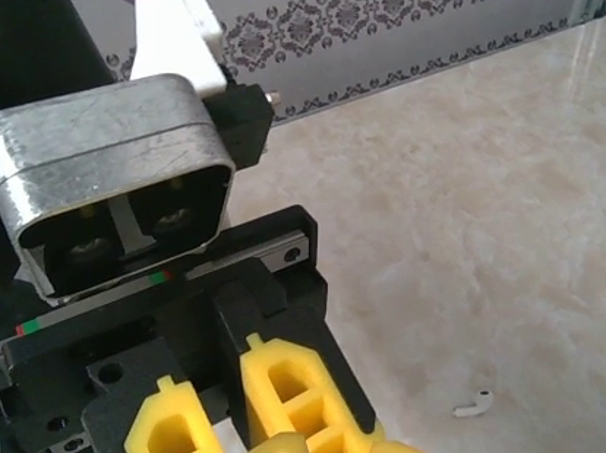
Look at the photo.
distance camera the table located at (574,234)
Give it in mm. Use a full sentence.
From the viewpoint of this photo, the table located at (574,234) is 519 millimeters away.

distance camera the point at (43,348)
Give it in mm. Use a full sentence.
From the viewpoint of this photo, the point at (43,348) is 146 millimeters away.

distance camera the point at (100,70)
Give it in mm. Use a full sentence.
From the viewpoint of this photo, the point at (100,70) is 217 millimeters away.

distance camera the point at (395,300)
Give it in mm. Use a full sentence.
From the viewpoint of this photo, the point at (395,300) is 500 millimeters away.

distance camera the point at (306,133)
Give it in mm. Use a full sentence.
From the viewpoint of this photo, the point at (306,133) is 663 millimeters away.

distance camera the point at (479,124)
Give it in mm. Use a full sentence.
From the viewpoint of this photo, the point at (479,124) is 635 millimeters away.

